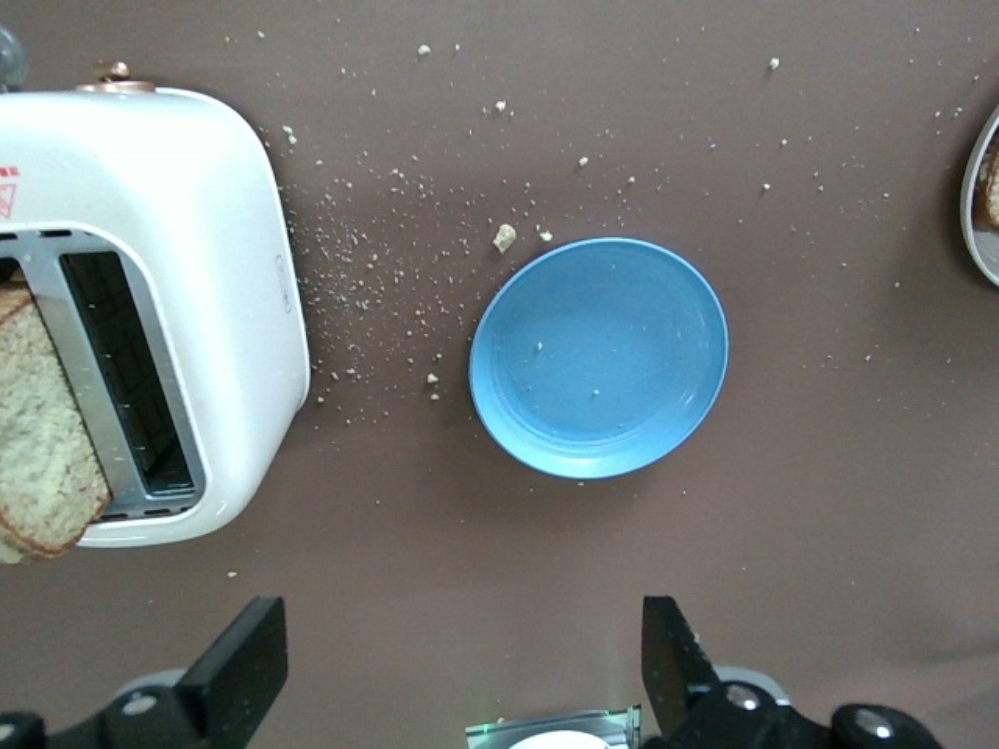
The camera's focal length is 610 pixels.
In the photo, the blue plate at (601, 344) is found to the right of the gripper.
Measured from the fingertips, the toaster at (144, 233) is 21.0 cm away.
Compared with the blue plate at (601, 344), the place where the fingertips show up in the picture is lower.
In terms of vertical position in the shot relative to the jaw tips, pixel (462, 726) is further down.
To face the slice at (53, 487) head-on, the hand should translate 19.2 cm to the left and 0.5 cm up.
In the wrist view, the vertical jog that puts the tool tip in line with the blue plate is 6.4 cm up.
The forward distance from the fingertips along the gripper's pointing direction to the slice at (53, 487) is 10.4 cm.
